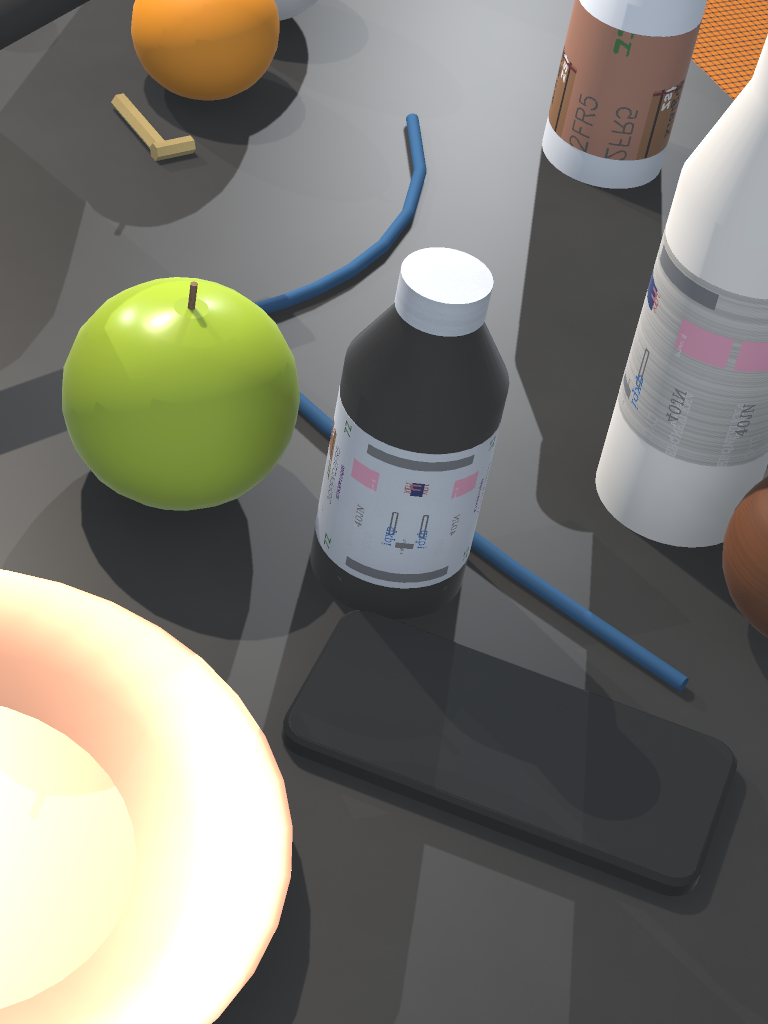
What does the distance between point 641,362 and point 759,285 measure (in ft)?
0.206

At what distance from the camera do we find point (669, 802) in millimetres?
747

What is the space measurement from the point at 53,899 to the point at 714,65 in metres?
2.251

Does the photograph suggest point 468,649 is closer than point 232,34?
Yes

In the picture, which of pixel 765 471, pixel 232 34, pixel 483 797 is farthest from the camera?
pixel 232 34

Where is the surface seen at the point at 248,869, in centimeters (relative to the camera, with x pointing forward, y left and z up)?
(69.2, 4.1, -10.7)

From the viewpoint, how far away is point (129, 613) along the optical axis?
29.90 inches

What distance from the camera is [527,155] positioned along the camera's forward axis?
1.034 m

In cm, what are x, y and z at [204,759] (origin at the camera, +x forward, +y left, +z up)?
(72.4, 5.6, -7.8)

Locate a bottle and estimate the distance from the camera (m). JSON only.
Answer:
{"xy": [412, 442], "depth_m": 0.749}

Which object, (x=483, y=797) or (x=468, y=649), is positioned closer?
(x=483, y=797)

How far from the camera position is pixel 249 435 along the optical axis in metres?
0.786

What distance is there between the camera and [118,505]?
0.824 m

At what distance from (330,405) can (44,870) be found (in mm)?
254

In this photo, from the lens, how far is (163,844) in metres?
0.705

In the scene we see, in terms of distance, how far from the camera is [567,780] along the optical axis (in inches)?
29.43

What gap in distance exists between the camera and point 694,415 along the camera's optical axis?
813mm

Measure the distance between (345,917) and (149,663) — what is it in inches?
4.25
